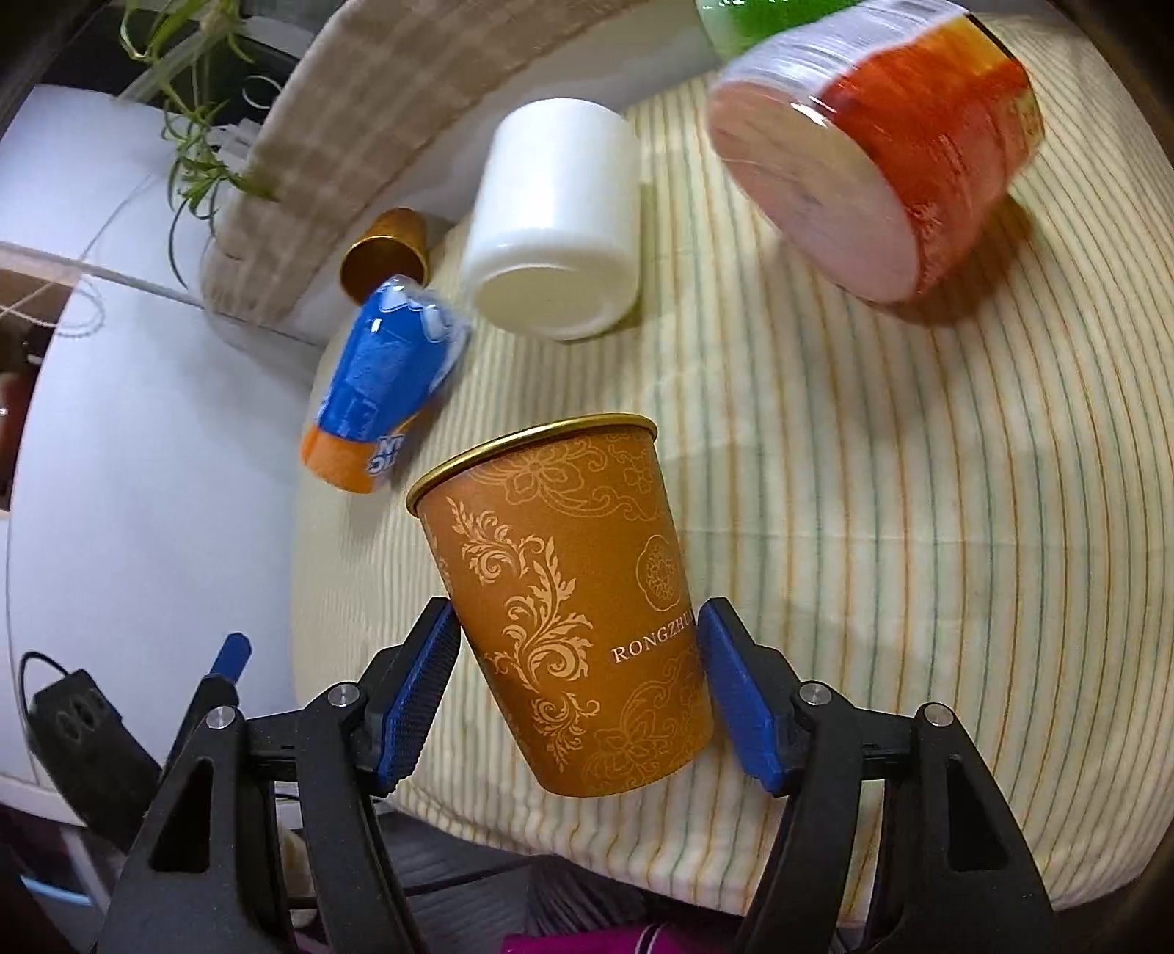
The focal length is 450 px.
Taking the camera as the origin, where is the orange paper cup? Express it as x, y, z in centimetres along x right, y down, z forward.
Answer: (-0.2, 2.3, 9.1)
